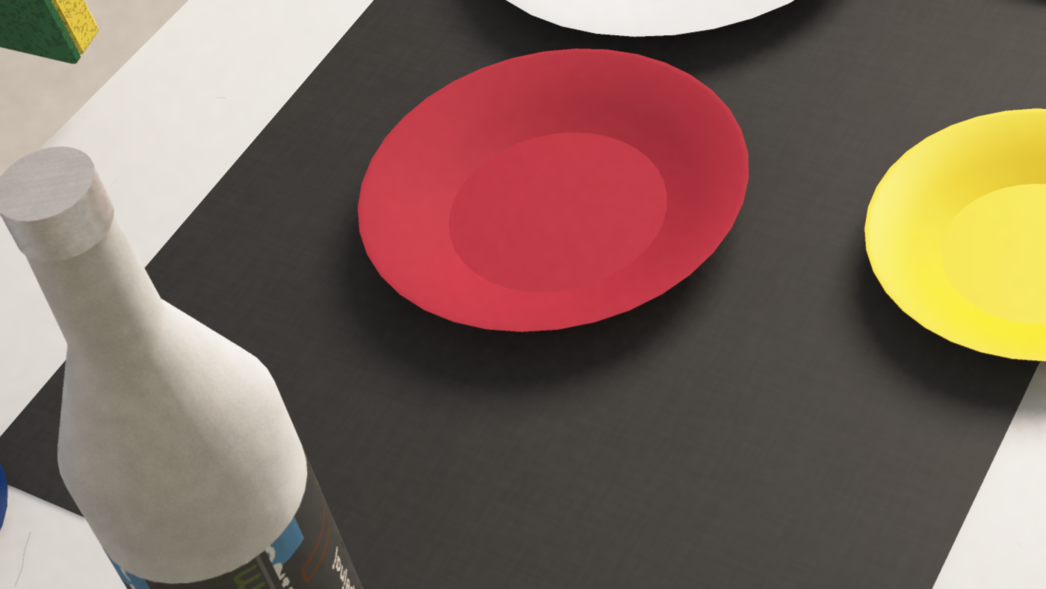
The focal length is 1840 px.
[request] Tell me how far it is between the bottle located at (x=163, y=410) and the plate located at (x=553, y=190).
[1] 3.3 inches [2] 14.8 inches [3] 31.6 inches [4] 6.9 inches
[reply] [2]
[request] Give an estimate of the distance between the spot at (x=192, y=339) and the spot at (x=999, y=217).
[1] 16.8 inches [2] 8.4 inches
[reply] [1]
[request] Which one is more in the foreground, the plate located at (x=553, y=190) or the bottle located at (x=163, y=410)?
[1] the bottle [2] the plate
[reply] [1]
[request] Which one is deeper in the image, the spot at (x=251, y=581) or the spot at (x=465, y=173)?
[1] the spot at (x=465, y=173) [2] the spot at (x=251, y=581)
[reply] [1]
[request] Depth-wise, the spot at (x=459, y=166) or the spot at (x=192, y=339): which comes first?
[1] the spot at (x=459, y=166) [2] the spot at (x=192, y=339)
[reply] [2]
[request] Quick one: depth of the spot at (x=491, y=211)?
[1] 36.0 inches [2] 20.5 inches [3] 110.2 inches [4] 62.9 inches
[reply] [1]
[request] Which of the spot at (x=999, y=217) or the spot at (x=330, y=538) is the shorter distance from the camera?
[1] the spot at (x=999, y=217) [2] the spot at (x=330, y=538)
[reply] [2]
